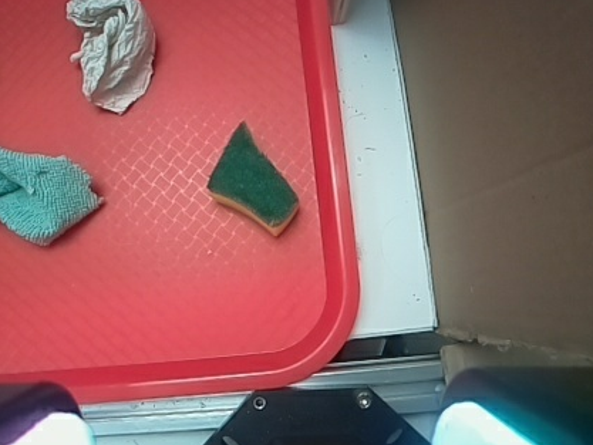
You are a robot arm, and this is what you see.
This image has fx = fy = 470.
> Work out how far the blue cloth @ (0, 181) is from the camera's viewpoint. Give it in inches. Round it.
Roughly 10 inches from the viewpoint.
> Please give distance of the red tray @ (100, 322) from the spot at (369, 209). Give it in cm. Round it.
I'd say 18 centimetres.
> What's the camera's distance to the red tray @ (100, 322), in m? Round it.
Estimated at 0.27 metres.
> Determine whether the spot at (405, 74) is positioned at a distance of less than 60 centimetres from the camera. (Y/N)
Y.
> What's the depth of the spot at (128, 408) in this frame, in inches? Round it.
Close to 10 inches.
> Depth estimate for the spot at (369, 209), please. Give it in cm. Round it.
It's 29 centimetres away.
